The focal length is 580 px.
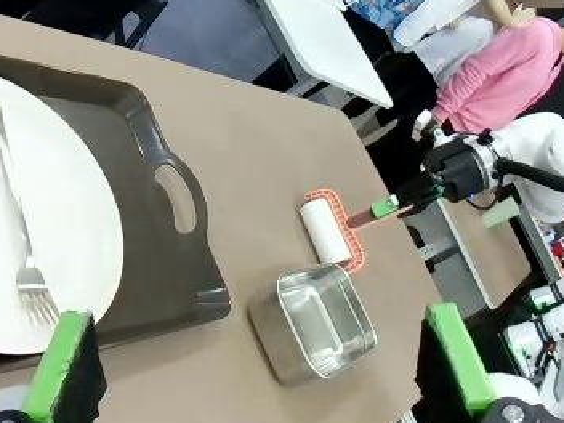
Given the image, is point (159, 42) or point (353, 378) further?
point (159, 42)

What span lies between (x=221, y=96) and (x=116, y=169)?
30.8cm

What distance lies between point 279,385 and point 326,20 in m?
1.26

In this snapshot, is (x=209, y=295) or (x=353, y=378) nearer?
(x=209, y=295)

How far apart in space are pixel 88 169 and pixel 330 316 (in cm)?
39.0

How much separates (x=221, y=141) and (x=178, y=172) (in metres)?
0.16

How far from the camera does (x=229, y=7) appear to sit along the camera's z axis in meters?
3.11

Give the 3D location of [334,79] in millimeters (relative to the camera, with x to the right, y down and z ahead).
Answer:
(130, -324, 1407)

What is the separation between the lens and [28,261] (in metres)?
0.44

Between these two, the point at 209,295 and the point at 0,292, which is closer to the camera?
the point at 0,292

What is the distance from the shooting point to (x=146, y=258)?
562mm

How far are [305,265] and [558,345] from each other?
1684 millimetres

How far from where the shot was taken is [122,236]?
51.6 centimetres

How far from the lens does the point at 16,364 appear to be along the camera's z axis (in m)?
0.39

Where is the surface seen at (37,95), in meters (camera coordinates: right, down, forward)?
(-0.245, -0.114, 0.540)

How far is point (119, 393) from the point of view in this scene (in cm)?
46.0

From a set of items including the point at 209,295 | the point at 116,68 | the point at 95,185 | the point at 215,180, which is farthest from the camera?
the point at 215,180

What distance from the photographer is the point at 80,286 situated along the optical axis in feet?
1.52

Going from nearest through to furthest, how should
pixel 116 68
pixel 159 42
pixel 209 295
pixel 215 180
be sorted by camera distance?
pixel 209 295 → pixel 116 68 → pixel 215 180 → pixel 159 42

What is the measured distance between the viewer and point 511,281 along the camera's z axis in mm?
2377

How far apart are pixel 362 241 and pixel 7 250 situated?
2.250 ft

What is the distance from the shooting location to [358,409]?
73.6 centimetres

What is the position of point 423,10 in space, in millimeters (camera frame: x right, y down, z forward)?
(514, -709, 1954)
